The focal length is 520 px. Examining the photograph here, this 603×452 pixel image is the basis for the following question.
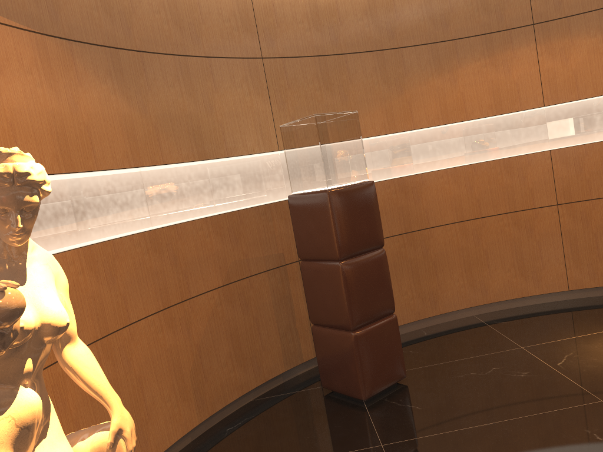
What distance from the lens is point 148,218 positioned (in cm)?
333

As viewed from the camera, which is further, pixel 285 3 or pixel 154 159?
pixel 285 3

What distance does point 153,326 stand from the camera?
3258 millimetres

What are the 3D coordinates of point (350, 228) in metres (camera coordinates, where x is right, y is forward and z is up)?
(0.33, 3.51, -0.01)

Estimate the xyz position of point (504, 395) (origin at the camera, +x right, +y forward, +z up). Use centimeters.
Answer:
(131, 336, -109)

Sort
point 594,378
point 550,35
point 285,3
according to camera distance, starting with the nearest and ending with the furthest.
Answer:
point 594,378 < point 285,3 < point 550,35

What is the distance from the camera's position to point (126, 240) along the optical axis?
3139 mm

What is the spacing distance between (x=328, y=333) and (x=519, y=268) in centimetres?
231

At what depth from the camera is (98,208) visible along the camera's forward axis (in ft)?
9.77

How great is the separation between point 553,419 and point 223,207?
2.52 metres

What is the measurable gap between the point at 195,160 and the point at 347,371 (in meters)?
1.81

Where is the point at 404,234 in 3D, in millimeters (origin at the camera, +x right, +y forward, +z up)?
(952, 4808, -79)

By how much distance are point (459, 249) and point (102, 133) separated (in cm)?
334

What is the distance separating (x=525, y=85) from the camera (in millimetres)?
4806

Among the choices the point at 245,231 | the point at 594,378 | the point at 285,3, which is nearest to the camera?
the point at 594,378

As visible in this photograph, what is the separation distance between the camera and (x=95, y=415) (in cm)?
275

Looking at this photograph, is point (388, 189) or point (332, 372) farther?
point (388, 189)

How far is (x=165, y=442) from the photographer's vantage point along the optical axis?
3.23m

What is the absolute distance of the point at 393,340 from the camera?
373 centimetres

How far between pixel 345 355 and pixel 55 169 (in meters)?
2.17

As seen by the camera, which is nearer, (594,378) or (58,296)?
(58,296)

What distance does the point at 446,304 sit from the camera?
4948mm

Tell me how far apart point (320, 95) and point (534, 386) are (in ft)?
9.08
